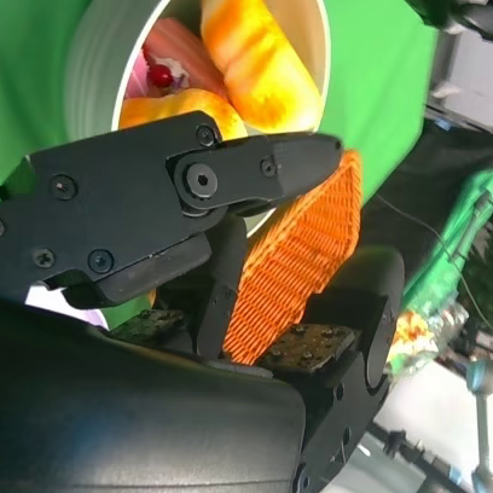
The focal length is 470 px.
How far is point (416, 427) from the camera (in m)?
1.99
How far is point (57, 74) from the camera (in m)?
0.28
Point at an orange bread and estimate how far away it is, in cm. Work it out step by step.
Location: (272, 90)
Endpoints: (226, 85), (289, 45)
Size in pixels = sqrt((289 - 226)^2 + (85 - 45)^2) = 75 px
Real size: about 4.2 cm
Depth = focal length * real size / size in pixels = 470 * 4.2 / 75 = 26.3 cm
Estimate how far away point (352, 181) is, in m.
0.53
